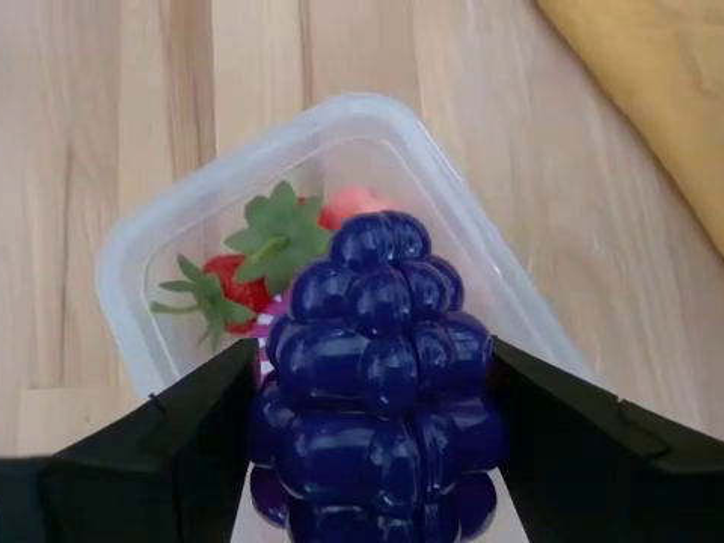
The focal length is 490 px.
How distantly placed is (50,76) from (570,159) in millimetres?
243

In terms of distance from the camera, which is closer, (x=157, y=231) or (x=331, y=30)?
(x=157, y=231)

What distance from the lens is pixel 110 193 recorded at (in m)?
0.213

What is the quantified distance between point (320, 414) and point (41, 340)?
0.182m

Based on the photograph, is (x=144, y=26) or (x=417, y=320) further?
(x=144, y=26)

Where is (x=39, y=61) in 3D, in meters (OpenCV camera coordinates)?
(-0.158, -0.103, 0.225)

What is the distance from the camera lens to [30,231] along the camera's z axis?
0.690 feet

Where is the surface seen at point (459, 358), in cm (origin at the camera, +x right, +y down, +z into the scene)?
(1.6, 1.5, 8.4)

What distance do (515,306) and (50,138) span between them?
0.217 meters

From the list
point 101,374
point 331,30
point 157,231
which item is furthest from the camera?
point 331,30

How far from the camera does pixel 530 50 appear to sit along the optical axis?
0.731 feet

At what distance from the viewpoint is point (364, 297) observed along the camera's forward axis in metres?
0.083

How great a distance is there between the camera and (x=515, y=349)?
99 mm

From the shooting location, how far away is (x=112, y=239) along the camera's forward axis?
0.514ft

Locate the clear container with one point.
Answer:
(159, 249)

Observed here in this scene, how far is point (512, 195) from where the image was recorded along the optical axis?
8.34 inches

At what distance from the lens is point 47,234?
210mm

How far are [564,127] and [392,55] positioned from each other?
8.1 cm
